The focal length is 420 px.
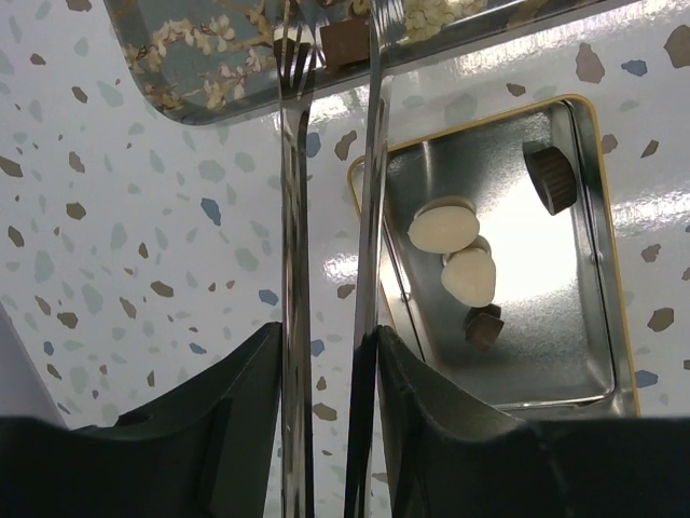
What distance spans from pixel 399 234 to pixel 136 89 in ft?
0.665

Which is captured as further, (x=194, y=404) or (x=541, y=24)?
(x=541, y=24)

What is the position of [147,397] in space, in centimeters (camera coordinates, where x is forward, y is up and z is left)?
(37.9, -12.3, 18.6)

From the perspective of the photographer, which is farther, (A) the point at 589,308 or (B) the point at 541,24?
(A) the point at 589,308

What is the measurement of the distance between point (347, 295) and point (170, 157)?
0.513ft

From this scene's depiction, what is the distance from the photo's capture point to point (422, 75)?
233 mm

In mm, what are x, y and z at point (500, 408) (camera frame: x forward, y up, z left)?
(283, -99, -101)

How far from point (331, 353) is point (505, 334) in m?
0.123

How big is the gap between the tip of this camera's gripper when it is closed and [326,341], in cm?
16.4

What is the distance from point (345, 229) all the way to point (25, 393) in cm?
39.9

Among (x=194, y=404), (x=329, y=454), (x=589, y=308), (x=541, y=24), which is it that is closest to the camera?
(x=194, y=404)

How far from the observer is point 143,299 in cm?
34.1

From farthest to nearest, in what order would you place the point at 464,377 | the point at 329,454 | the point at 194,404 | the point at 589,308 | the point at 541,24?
the point at 329,454, the point at 464,377, the point at 589,308, the point at 541,24, the point at 194,404

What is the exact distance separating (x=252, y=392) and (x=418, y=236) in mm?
166

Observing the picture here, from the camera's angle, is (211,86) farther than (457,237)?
Yes

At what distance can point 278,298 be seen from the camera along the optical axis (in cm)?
30.7

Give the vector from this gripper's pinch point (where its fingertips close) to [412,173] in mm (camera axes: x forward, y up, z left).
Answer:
(101, 77, -44)

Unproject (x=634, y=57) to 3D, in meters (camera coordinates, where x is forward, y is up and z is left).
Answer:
(0.206, 0.102, -0.140)

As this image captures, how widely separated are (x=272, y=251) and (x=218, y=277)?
5.2cm

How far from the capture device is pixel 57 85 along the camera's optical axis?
296 millimetres

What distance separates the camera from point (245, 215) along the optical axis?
0.955 feet

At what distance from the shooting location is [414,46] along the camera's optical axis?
8.86 inches

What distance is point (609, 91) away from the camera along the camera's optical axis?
0.700ft

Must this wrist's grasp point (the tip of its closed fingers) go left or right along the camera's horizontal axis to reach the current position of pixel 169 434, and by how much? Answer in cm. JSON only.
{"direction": "left", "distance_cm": 1.6}

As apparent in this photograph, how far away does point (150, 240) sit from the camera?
1.049 feet

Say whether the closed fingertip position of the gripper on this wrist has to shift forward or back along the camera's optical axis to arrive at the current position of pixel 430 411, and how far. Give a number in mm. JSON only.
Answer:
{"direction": "back", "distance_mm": 73}

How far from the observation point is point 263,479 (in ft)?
0.360
